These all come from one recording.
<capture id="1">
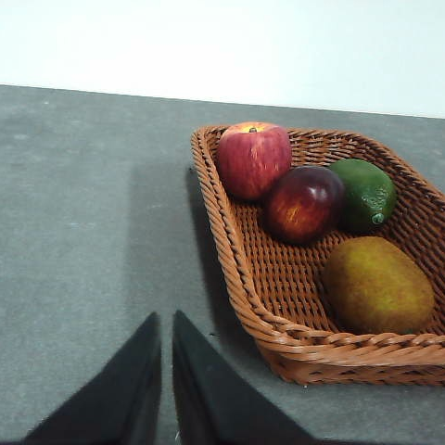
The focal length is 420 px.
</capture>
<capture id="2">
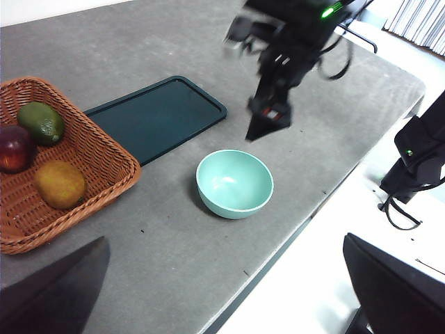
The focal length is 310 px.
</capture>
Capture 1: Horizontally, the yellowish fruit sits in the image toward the right.
